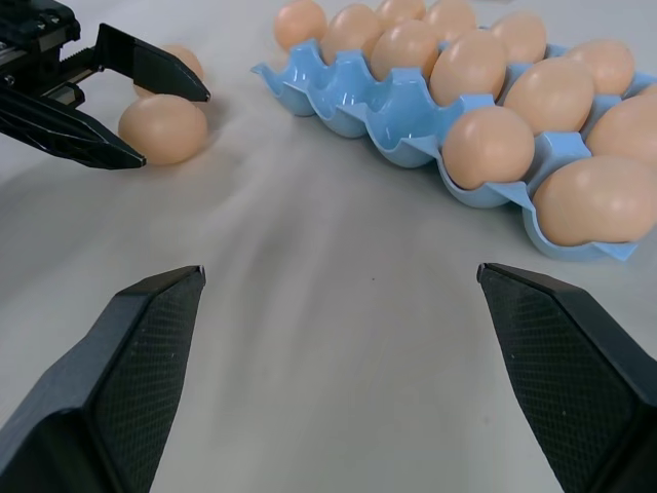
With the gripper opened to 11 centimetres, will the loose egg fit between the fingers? yes
